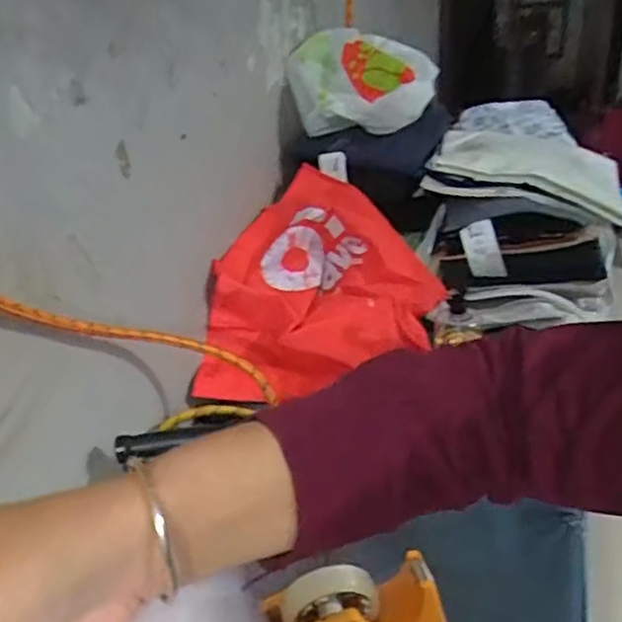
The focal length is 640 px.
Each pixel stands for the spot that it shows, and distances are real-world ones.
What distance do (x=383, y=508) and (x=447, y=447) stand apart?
1.64 inches

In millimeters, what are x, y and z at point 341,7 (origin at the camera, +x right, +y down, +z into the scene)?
(64, -646, 1355)

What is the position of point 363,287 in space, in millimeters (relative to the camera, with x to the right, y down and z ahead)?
(96, -42, 1158)

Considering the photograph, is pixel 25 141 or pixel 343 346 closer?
pixel 25 141

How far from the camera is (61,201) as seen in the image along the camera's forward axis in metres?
0.73

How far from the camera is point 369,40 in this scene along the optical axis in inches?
49.43

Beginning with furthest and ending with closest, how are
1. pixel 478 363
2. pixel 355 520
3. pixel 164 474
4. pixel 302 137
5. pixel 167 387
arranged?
pixel 302 137
pixel 167 387
pixel 478 363
pixel 355 520
pixel 164 474

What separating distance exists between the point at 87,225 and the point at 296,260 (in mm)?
470

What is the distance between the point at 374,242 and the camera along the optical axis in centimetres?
117.7

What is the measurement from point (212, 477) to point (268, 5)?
1168mm

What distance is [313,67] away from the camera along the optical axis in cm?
132.1

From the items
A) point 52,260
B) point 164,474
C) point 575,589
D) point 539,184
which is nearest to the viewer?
point 164,474

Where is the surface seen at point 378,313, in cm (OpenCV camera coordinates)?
(11.8, 0.4, 111.5)

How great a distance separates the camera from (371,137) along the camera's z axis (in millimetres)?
1331

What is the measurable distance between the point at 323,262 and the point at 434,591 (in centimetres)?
67.6

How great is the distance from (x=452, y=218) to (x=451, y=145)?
0.821 feet

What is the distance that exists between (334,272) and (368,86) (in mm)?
377

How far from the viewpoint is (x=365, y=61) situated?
4.092 feet

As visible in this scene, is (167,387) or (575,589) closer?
(575,589)

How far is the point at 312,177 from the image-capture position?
1.30 meters

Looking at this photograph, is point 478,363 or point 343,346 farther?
point 343,346

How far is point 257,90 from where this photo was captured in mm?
1193

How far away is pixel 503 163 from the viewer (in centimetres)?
128.4
